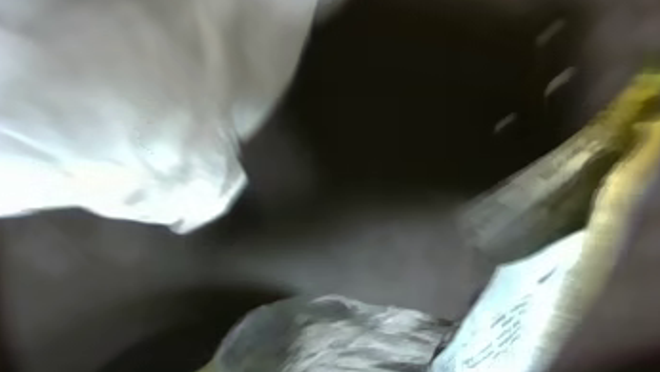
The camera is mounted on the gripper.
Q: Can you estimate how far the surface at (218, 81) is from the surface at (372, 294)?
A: 7.7 cm
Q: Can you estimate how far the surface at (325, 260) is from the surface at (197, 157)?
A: 5.1 cm
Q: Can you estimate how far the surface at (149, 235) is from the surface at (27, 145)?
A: 4.1 cm
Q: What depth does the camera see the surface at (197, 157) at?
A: 14.9 cm
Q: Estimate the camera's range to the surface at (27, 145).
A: 14.0 cm
